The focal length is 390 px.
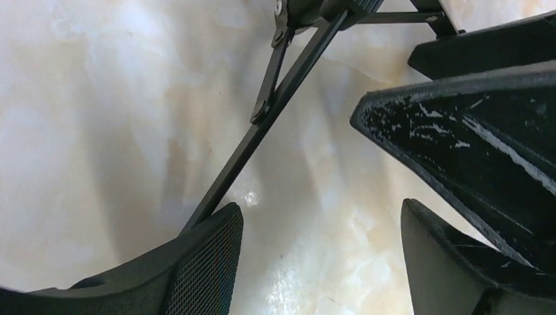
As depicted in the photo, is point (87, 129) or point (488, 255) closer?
point (488, 255)

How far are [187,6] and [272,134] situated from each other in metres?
0.06

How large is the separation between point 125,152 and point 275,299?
0.08 m

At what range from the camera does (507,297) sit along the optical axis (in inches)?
2.46

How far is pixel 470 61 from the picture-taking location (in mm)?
189

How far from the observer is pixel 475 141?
4.36 inches

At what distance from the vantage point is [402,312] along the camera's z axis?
0.633ft

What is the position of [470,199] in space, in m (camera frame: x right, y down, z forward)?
(0.060, 0.013, 0.116)

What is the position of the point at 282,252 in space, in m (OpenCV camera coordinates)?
(0.002, 0.040, 0.166)

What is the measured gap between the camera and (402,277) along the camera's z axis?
0.19 m

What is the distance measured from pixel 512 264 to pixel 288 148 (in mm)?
104

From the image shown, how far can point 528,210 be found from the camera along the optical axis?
0.11m

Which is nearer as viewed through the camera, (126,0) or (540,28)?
(126,0)

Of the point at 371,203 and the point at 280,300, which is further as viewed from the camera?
the point at 371,203

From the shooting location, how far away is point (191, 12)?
156mm

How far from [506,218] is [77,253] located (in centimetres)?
13.6

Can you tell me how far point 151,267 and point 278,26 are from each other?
94 millimetres

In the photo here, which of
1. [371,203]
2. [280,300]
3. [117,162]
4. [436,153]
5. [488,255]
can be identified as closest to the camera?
[488,255]

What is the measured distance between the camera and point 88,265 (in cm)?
13.5

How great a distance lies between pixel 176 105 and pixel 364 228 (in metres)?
0.10

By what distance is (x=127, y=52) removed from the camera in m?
0.14

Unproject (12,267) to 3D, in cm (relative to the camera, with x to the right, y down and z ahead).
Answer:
(-7.9, 3.3, 12.7)

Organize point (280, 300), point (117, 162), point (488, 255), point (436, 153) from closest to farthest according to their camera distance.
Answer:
point (488, 255)
point (436, 153)
point (117, 162)
point (280, 300)
